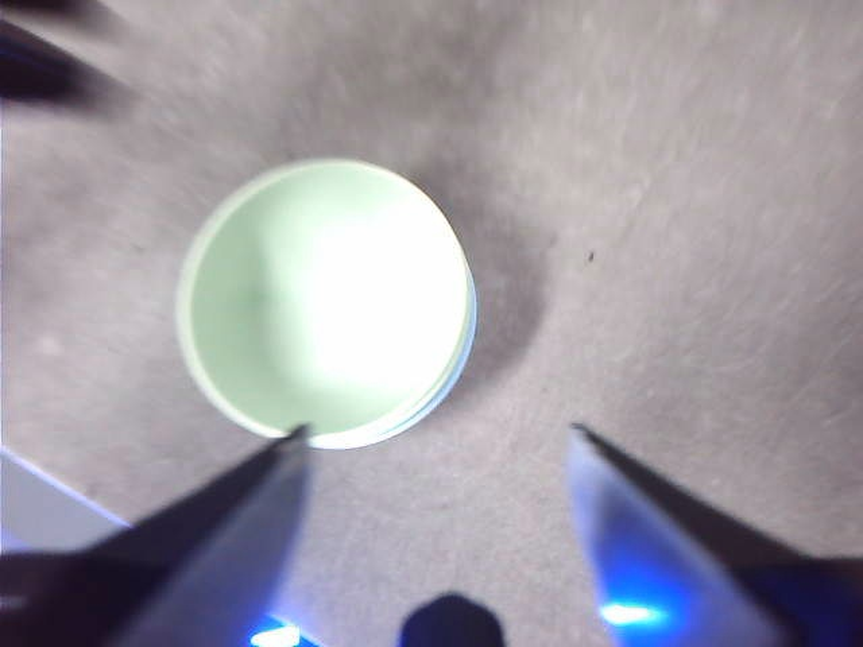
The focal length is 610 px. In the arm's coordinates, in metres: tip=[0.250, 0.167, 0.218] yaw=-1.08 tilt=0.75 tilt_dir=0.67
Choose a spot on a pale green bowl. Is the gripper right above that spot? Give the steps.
Pale green bowl: at (328, 299)
Spot straight below the gripper: (502, 507)
Offset right in the picture ≈ -0.098 m
Offset up in the picture ≈ 0.114 m
Picture right, in the arm's axes = (cos(yaw), sin(yaw)) = (cos(-1.08), sin(-1.08)) = (0.471, -0.882)
Picture up, in the arm's axes = (-sin(yaw), cos(yaw)) = (0.882, 0.471)
Move = offset right × picture right + offset up × picture up = -0.098 × (0.471, -0.882) + 0.114 × (0.882, 0.471) = (0.054, 0.140) m
Target = tip + move = (0.250, 0.167) + (0.054, 0.140) = (0.304, 0.307) m
Length of the move = √(0.054² + 0.140²) = 0.150 m
Lined up (within 0.02 m)? 0.150 ≥ 0.02, so no
